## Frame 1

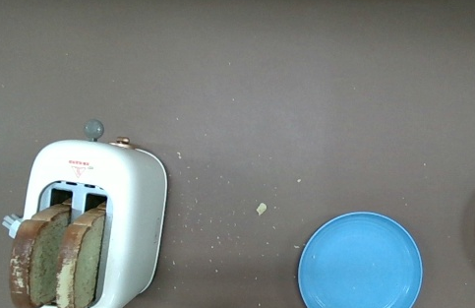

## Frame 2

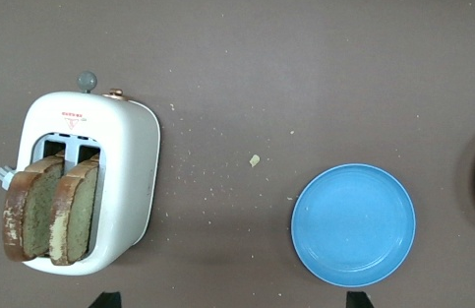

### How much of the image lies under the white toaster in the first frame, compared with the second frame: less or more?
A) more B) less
B

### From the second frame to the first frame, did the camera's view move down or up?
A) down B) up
B

